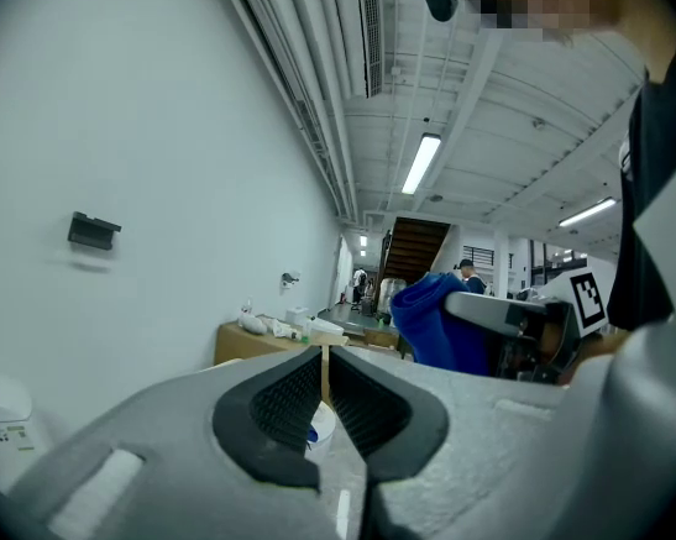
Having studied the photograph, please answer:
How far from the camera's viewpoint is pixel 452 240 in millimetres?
3862

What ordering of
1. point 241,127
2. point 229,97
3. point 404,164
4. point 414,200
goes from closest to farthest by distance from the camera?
1. point 229,97
2. point 241,127
3. point 404,164
4. point 414,200

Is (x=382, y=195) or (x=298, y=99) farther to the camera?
(x=382, y=195)

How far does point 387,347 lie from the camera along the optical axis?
339.2 centimetres

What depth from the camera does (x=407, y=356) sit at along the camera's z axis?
2.916 m

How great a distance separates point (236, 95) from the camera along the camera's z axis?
813 millimetres

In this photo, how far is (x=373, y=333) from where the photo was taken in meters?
3.484

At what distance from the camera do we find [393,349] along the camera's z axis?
334.9cm

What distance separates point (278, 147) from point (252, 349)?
1664 mm

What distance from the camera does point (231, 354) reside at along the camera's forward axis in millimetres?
1064

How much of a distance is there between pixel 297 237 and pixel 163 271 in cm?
159.8

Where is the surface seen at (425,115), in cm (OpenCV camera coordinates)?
(95.9, -161.9, 151.4)

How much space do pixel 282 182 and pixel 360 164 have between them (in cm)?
155.8

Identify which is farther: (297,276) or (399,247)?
(399,247)

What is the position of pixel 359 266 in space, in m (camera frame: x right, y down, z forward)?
(0.547, -0.095, 4.853)

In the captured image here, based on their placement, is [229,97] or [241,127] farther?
[241,127]

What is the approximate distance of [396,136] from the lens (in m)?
1.917

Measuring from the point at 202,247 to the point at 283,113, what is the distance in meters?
1.460

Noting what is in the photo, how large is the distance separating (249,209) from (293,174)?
0.845 metres

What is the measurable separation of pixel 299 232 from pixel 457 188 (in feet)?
9.009

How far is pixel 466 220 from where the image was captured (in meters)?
3.382

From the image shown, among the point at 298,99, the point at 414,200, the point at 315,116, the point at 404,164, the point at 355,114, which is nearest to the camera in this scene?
the point at 298,99

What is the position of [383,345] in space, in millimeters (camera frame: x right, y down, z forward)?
(870, 1440, 3415)
